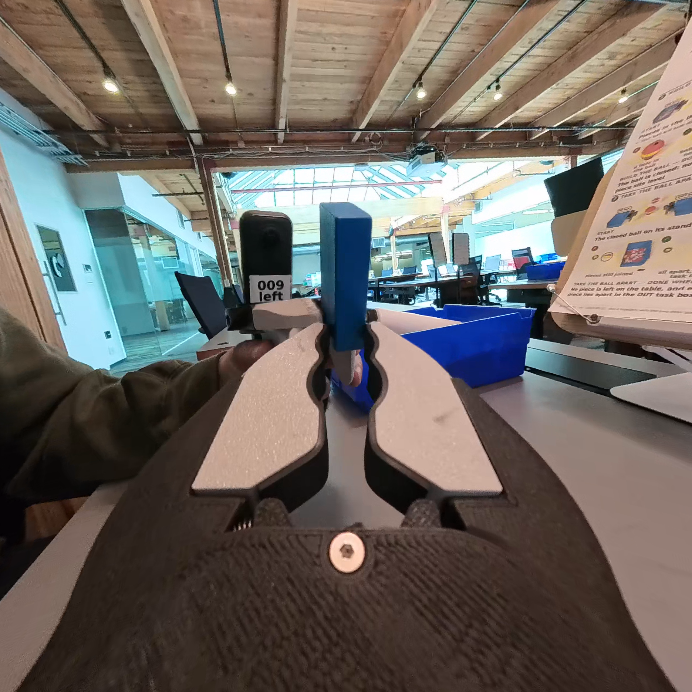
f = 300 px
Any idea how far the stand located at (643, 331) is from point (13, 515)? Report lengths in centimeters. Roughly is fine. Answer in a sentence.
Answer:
Between the stand located at (643, 331) and point (13, 515), the distance is 68 centimeters.
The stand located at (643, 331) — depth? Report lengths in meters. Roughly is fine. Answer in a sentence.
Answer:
Measured from the camera, the stand located at (643, 331) is 0.27 meters away.
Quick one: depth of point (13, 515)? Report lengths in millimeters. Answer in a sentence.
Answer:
Point (13, 515) appears at a camera distance of 336 millimeters.
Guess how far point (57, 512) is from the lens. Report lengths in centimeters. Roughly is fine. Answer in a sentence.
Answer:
Point (57, 512) appears at a camera distance of 68 centimeters.
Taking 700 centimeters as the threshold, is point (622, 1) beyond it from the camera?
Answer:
no
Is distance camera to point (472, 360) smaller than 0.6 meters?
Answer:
yes
